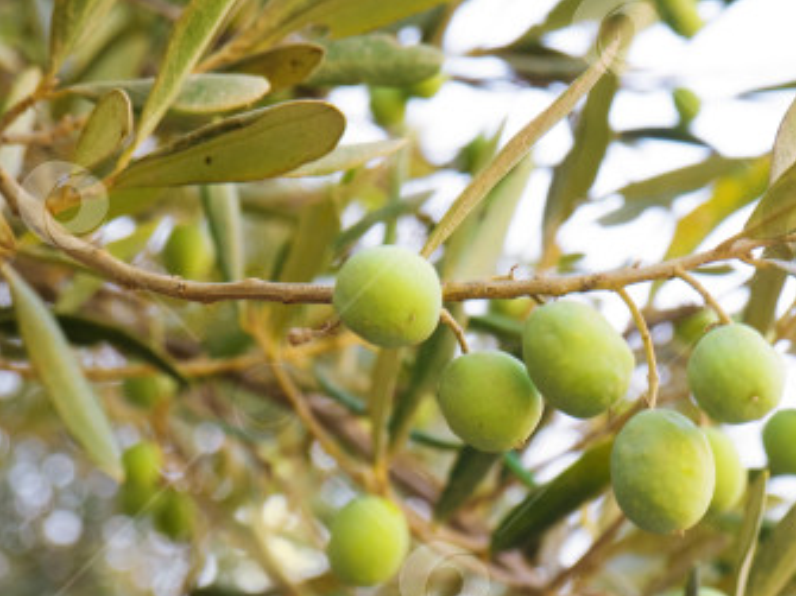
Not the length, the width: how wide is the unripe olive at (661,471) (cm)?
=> Close to 1.6 centimeters.
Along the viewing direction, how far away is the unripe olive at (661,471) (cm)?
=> That's 26.4 centimeters.
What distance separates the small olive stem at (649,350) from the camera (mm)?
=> I'd estimate 254 millimeters.
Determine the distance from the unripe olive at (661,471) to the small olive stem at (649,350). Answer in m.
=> Close to 0.022 meters.
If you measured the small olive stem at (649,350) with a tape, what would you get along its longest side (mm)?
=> 19 millimeters end to end.
